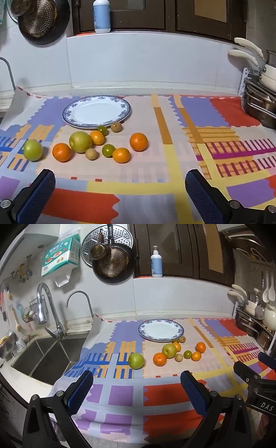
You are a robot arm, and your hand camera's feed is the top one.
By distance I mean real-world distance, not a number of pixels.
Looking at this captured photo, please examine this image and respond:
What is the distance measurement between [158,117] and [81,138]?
0.814ft

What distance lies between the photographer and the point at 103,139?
1.166 ft

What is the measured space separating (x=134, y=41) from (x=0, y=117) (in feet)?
2.117

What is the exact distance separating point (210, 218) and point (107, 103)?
515 mm

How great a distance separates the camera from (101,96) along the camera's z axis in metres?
0.586

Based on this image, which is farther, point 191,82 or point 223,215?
point 191,82

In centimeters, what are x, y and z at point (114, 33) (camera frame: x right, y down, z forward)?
(-7.6, -28.3, 50.9)

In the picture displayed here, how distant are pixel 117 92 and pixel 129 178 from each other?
379 millimetres

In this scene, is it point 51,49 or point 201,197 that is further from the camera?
point 51,49

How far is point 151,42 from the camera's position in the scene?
52.2 centimetres

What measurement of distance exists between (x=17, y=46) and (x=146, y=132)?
2.042ft

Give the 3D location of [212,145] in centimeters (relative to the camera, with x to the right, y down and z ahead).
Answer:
(19.4, 8.2, 37.1)

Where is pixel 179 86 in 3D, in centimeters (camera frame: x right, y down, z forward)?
(16.5, -10.1, 60.2)

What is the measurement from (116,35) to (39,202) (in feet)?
1.782

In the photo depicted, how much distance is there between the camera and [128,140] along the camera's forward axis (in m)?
0.379

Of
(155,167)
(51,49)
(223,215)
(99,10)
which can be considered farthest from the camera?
(51,49)

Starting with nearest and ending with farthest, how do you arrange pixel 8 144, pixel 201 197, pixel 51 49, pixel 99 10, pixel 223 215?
pixel 223 215
pixel 201 197
pixel 8 144
pixel 99 10
pixel 51 49

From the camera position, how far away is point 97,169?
292 millimetres

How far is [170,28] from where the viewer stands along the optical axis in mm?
557

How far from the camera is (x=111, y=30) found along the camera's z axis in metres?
0.547

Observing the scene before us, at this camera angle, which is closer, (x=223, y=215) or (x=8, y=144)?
(x=223, y=215)

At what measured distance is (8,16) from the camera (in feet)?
1.317

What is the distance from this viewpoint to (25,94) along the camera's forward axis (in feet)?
1.719
